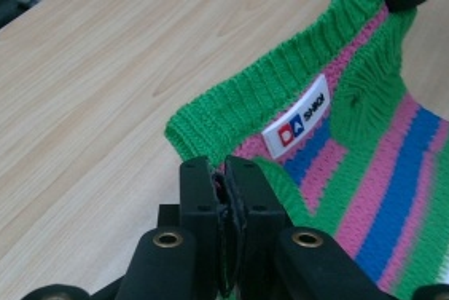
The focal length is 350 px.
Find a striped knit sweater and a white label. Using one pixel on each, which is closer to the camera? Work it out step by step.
Striped knit sweater: at (403, 198), depth ≈ 17.4 cm
White label: at (295, 117), depth ≈ 15.1 cm
Comparison: 15.1 < 17.4
Closer to the camera: white label
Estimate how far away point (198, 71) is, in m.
0.251
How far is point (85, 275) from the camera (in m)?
0.178
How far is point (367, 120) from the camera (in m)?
0.188
